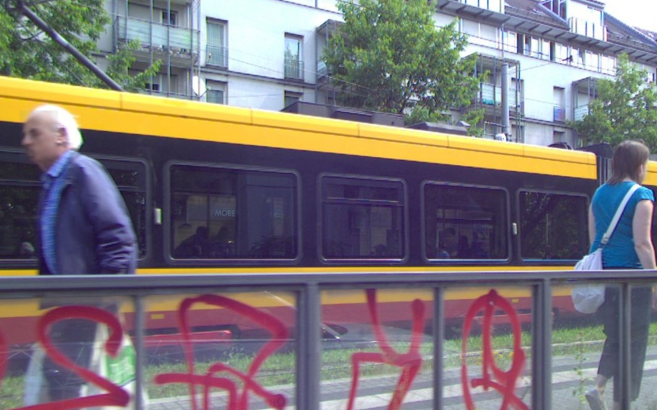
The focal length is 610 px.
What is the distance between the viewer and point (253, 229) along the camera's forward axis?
1084 cm

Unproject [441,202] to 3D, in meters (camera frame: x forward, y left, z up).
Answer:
(12.55, -2.37, 0.04)

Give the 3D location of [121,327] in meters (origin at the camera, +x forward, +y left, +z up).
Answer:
(2.74, 0.92, -0.53)

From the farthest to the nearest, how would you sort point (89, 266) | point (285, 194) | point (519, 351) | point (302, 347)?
point (285, 194) → point (302, 347) → point (519, 351) → point (89, 266)

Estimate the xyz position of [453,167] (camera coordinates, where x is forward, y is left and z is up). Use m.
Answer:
(9.89, -2.06, 0.58)

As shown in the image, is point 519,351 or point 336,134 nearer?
point 519,351

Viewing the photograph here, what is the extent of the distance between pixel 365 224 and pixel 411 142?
2.12 meters

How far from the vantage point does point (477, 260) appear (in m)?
9.87

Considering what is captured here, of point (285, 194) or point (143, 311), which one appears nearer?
point (143, 311)

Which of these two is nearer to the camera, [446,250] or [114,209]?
[114,209]

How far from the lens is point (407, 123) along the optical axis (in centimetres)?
1006

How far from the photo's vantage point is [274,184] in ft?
35.7

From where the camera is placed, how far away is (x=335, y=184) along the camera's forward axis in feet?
29.5

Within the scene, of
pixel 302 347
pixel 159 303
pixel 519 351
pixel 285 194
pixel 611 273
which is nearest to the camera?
pixel 159 303

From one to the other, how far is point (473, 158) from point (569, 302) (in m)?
6.77

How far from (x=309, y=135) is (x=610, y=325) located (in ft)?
19.1

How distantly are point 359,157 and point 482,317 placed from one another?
6.54 m

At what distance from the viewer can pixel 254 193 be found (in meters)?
10.9

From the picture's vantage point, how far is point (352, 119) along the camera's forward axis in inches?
359

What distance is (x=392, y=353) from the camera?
326 inches

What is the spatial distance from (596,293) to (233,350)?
5.26 m

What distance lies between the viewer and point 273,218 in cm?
1083

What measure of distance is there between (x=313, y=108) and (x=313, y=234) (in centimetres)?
188
